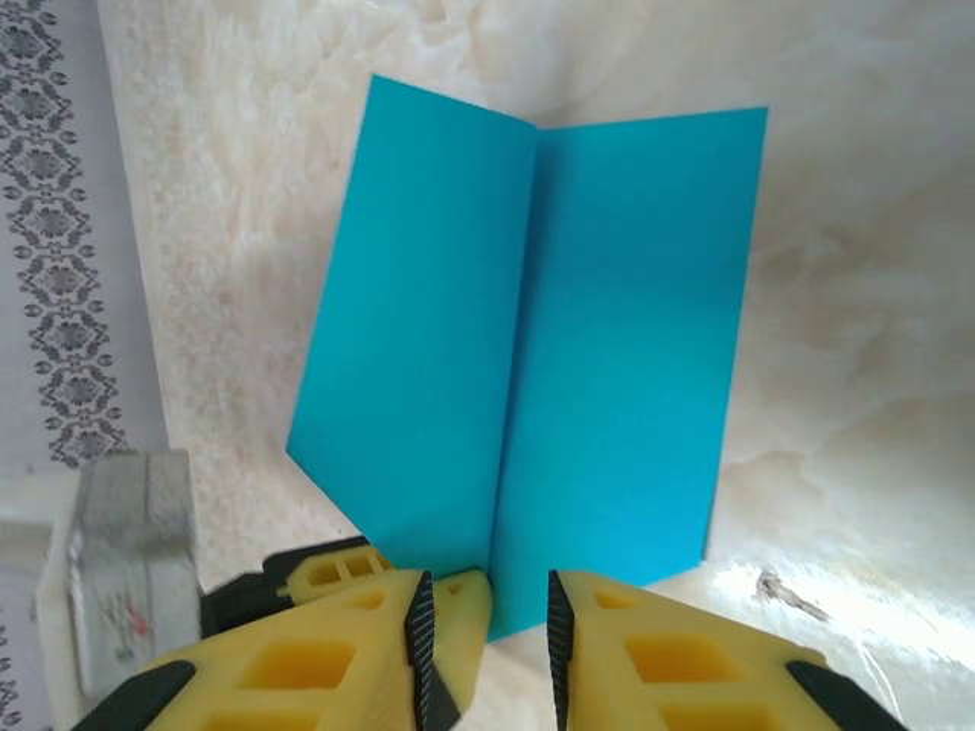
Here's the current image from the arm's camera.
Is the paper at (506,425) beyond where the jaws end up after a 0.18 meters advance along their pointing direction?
no
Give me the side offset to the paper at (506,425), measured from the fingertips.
0.006 meters to the right
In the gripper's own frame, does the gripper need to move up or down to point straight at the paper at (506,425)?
down
